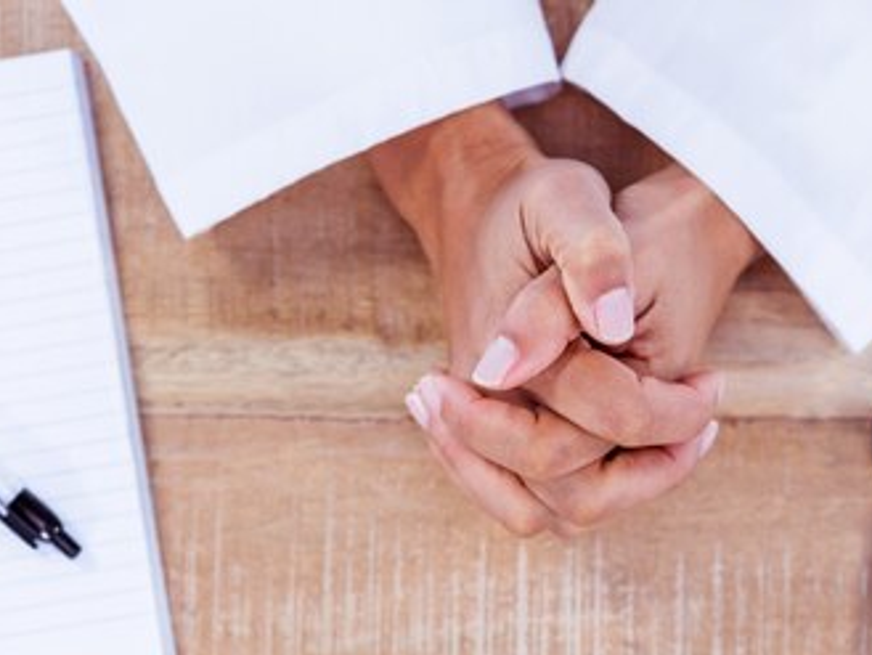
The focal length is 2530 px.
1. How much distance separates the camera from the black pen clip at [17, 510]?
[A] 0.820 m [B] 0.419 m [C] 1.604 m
A
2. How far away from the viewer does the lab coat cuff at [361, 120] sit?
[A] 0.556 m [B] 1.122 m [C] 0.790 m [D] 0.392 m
C
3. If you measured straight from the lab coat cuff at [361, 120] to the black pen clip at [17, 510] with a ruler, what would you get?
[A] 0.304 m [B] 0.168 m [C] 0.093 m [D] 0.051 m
B
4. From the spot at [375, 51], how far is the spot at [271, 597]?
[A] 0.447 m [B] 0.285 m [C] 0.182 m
C
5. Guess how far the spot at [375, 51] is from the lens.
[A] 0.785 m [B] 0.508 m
A
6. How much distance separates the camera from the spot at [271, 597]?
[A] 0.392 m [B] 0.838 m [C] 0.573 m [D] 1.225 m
B
